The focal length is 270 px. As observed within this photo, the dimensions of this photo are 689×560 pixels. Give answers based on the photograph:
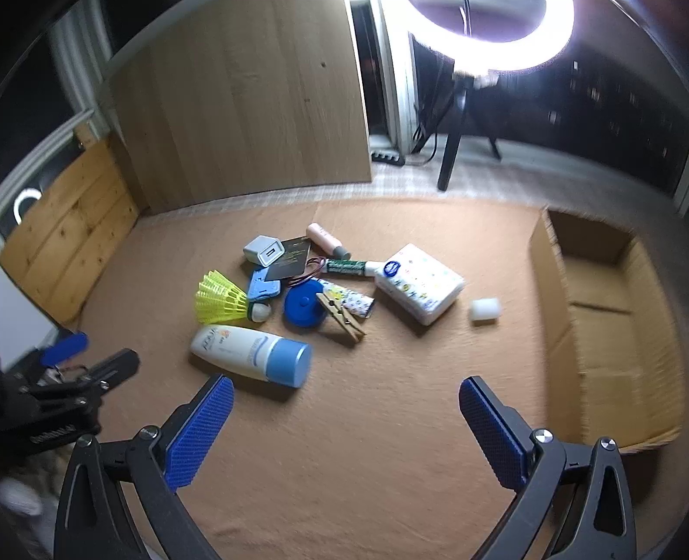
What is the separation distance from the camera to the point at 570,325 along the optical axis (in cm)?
15.5

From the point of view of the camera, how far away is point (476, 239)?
304mm

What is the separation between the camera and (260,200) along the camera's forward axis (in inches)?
17.90

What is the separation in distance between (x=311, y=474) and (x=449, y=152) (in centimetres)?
43.8

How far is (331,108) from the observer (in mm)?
348

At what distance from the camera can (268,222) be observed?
15.72 inches

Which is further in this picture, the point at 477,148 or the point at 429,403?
the point at 477,148

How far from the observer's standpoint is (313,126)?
37.3 cm

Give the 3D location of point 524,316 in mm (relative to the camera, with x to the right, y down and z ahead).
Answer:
(186, 34, 230)

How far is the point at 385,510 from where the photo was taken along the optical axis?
150 mm

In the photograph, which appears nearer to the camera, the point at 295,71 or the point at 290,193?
the point at 295,71

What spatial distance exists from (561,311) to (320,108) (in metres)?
0.408

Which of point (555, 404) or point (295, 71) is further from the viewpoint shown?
point (295, 71)

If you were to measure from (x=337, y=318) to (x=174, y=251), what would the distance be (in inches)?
14.28

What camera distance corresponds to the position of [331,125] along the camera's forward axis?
36.8 centimetres

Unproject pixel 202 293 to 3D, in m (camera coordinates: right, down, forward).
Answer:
(-0.149, 0.012, 0.252)

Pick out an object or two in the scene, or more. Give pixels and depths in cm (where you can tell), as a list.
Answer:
- lotion bottle (253,351): 22.9 cm
- open cardboard box (605,327)

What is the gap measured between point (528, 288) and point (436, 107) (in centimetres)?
32.8
